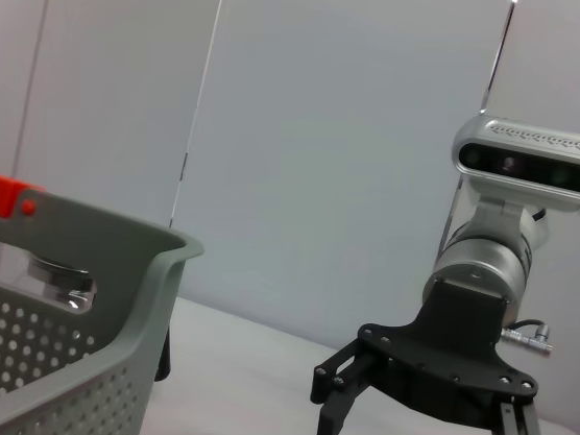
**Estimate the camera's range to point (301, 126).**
0.870 m

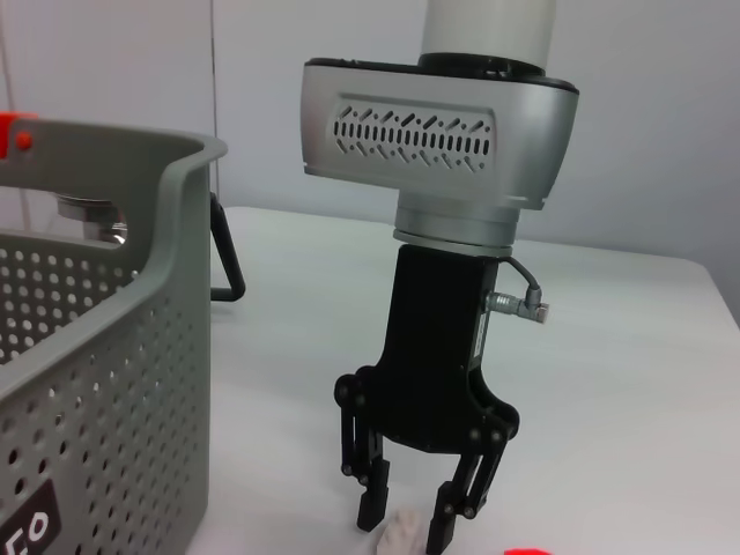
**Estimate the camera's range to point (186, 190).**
0.266 m

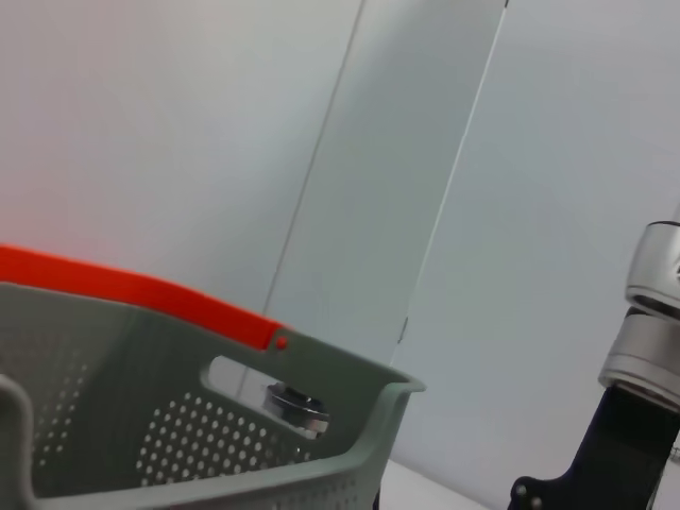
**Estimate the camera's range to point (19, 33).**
0.402 m

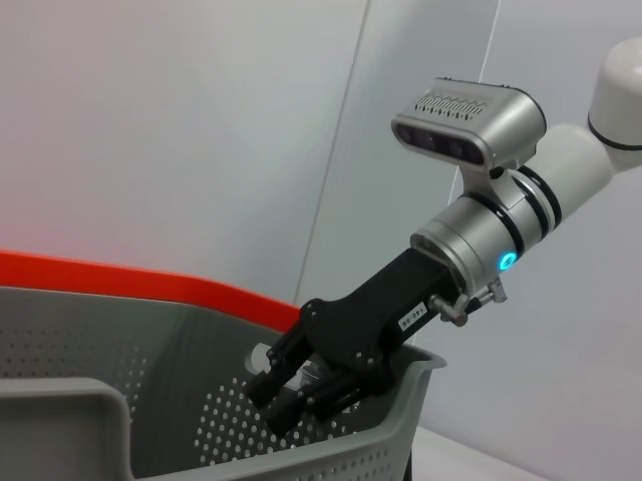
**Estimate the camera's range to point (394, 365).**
0.428 m

